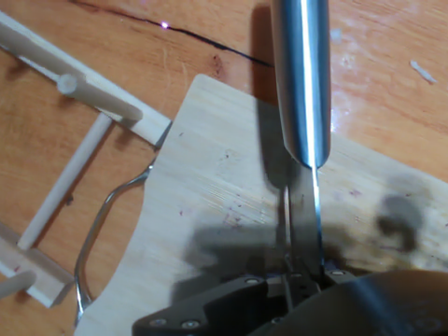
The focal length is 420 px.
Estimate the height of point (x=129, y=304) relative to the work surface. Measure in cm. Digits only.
1.5
